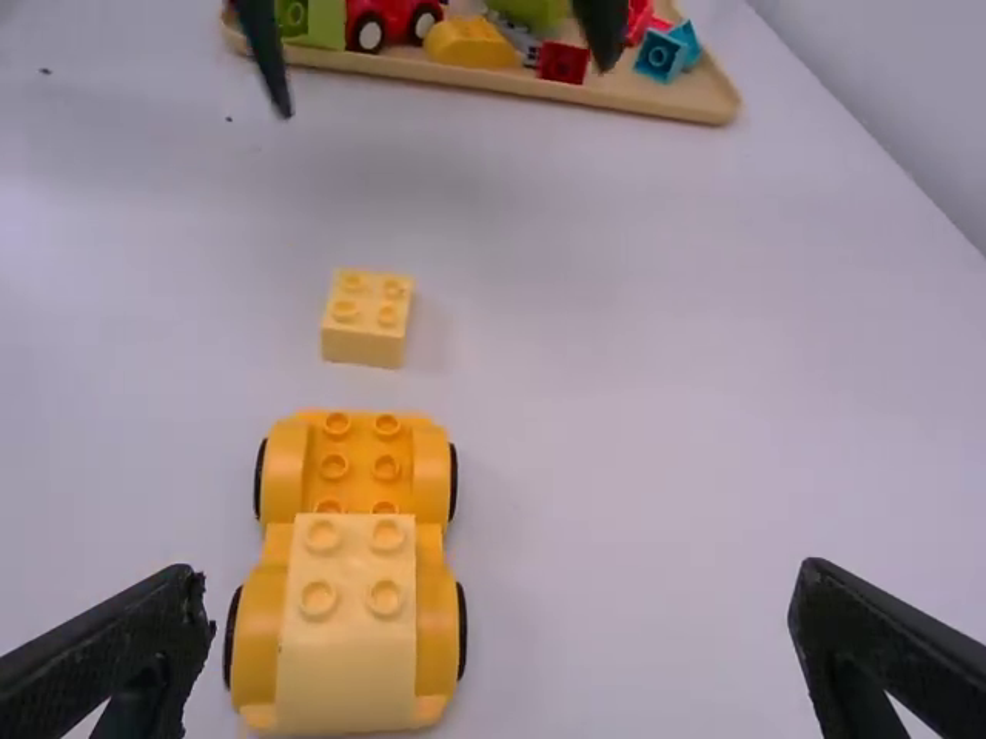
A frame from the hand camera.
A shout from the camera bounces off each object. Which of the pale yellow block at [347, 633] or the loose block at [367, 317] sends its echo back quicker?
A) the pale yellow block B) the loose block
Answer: A
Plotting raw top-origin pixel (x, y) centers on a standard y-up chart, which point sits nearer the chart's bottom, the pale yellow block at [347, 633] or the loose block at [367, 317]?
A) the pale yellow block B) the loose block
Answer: B
